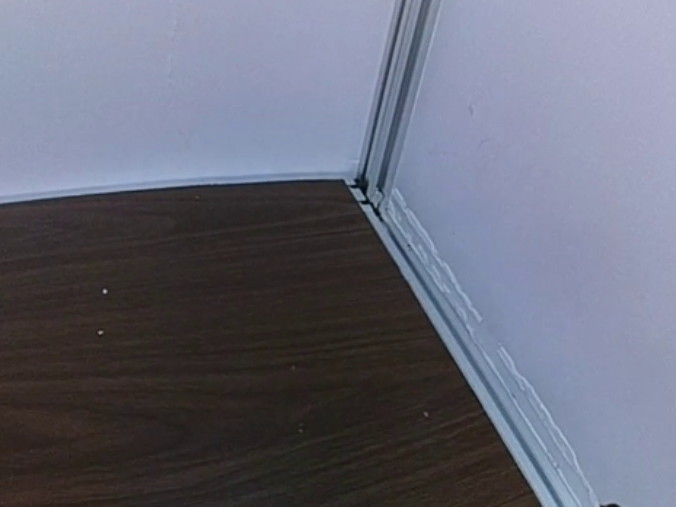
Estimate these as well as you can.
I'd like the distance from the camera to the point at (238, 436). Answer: 9.8 in
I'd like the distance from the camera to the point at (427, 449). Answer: 10.3 in
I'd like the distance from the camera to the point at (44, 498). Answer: 7.7 in
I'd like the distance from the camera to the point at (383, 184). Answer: 19.3 in
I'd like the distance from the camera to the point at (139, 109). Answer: 15.6 in
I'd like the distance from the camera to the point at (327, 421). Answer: 10.5 in
